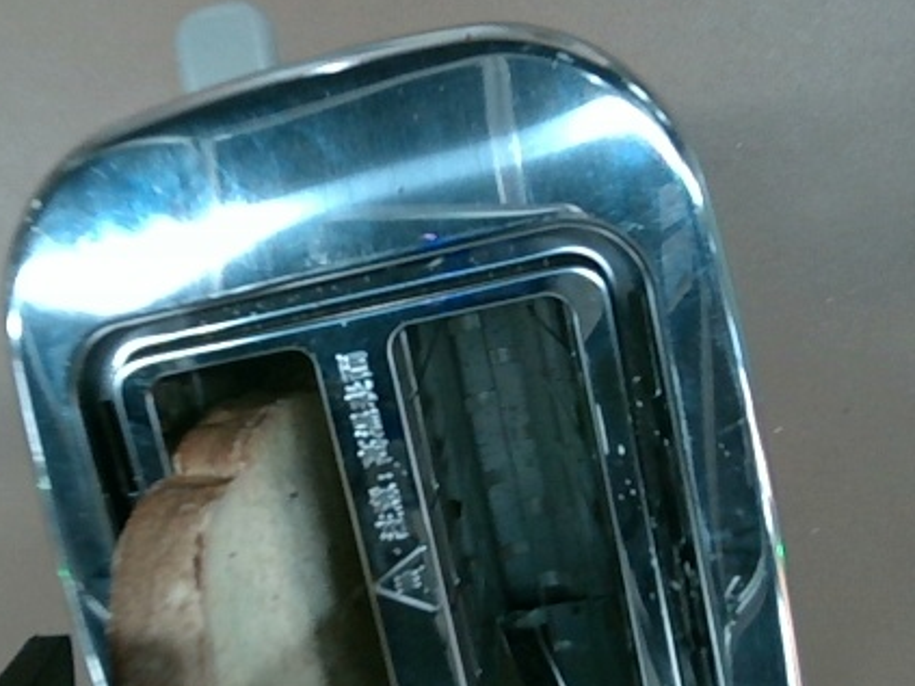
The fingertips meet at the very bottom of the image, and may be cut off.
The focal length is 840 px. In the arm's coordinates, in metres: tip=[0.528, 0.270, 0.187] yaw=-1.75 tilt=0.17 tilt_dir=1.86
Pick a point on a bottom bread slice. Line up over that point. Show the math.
Bottom bread slice: at (252, 680)
Going straight down, the gripper lands at: (289, 659)
Gap right in the image ≈ -0.004 m
Gap up in the image ≈ 0.001 m
Image right, in the arm's axes = (cos(yaw), sin(yaw)) = (cos(-1.75), sin(-1.75)) = (-0.178, -0.984)
Image up, in the arm's axes = (-sin(yaw), cos(yaw)) = (0.984, -0.178)
Move = gap right × image right + gap up × image up = -0.004 × (-0.178, -0.984) + 0.001 × (0.984, -0.178) = (0.002, 0.004) m
Target = tip + move = (0.528, 0.270) + (0.002, 0.004) = (0.530, 0.274) m
Length of the move = √(0.002² + 0.004²) = 0.004 m
Lined up before the move (within 0.02 m)? 0.004 < 0.02, so yes
